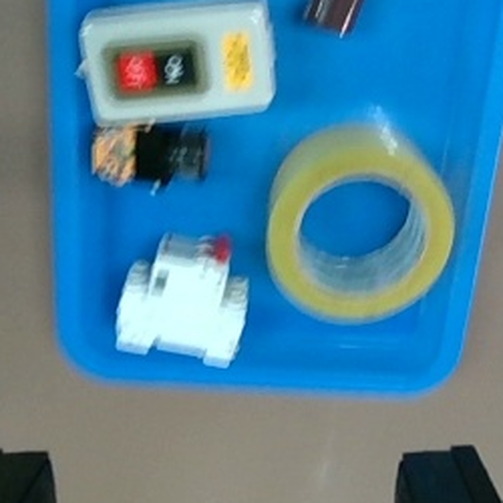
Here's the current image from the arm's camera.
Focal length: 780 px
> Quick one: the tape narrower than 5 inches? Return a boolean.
true
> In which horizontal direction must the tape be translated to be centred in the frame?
left
